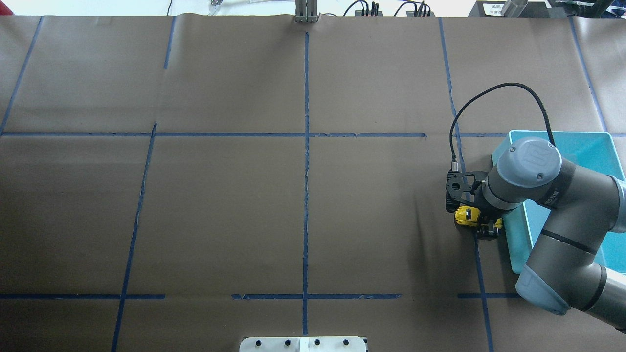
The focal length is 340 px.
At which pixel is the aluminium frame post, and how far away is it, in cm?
(305, 11), 99.0 cm
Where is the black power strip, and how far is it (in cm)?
(425, 11), 112.9 cm
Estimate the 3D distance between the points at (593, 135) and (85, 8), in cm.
157.3
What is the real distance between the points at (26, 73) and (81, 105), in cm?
19.4
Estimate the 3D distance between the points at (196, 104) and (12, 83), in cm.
51.1
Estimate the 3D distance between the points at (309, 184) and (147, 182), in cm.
40.1
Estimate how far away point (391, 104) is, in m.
0.93
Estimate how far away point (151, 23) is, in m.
1.02
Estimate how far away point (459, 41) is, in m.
1.01
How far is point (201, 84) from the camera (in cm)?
94.5
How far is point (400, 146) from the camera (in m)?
0.89
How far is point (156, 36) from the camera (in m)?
1.01
